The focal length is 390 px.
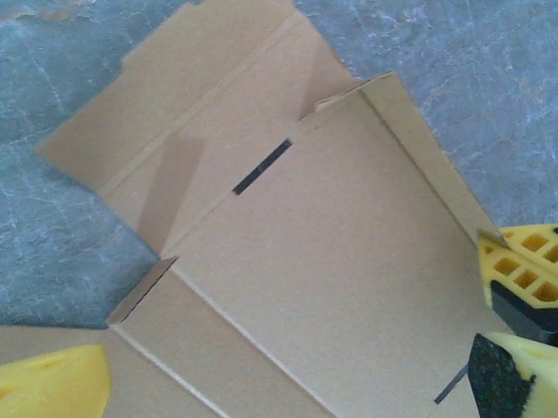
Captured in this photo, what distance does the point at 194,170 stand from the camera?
0.20 meters

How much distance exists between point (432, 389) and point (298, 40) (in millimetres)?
241

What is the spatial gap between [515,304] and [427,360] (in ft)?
0.31

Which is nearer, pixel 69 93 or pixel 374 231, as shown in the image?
pixel 69 93

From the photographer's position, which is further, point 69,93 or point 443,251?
point 443,251

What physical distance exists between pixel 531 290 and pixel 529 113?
0.26 metres

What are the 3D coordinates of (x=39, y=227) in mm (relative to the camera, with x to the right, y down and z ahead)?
(-108, 9, 176)

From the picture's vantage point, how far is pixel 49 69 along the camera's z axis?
0.603 ft

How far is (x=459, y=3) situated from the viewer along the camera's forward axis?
0.34 m

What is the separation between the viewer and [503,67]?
0.36 m

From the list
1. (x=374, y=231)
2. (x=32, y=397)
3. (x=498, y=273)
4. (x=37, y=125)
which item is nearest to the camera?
(x=32, y=397)

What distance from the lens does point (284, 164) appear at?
0.723 feet

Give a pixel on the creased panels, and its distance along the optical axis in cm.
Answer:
(327,267), 23.2 cm

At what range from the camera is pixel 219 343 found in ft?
0.68

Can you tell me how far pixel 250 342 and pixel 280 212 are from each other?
7.3 centimetres

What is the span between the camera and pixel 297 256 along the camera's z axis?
0.741 feet

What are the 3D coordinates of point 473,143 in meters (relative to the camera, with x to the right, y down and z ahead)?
(0.166, -0.056, 0.331)

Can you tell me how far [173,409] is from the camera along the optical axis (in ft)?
0.64
